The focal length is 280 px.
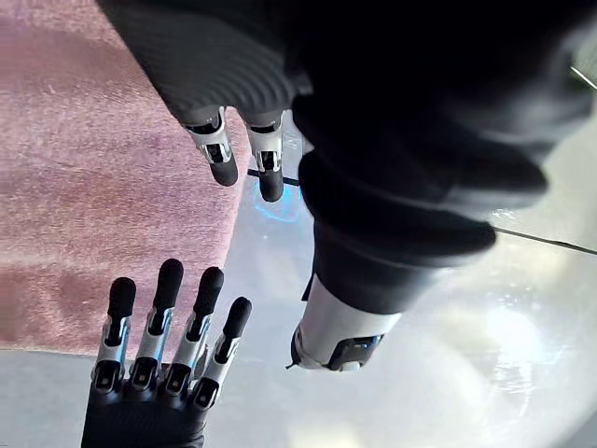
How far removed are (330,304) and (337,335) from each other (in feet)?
0.045

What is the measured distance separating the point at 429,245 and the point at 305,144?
0.891ft

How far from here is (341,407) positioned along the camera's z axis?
544 mm

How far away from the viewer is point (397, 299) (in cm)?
6.5

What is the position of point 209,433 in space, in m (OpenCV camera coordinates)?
(-0.152, 0.316, 0.444)

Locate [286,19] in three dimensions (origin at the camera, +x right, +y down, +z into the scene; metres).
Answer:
(-0.003, -0.030, 0.040)

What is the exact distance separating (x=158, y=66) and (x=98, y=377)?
18.3 cm

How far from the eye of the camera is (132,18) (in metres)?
0.049

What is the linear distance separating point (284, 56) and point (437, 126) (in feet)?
0.087

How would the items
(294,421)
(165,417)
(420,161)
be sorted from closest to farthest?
(420,161) → (165,417) → (294,421)

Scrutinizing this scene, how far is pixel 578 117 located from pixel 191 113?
0.084 meters

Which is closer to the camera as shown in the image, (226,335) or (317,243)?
(317,243)

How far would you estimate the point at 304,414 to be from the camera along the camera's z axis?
1.673ft

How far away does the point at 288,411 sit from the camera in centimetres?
49.2

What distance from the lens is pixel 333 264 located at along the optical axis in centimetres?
6.2

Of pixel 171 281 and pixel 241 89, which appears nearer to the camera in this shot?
pixel 241 89

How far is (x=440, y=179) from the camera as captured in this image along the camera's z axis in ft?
0.141

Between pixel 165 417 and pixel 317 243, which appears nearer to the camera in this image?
pixel 317 243

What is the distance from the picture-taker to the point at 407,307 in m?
0.069

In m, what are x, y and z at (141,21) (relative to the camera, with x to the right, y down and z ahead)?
(-0.028, -0.036, 0.047)

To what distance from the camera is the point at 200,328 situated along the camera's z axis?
17.5 cm

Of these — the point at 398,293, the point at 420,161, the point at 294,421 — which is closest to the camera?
the point at 420,161

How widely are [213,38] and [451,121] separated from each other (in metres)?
0.040
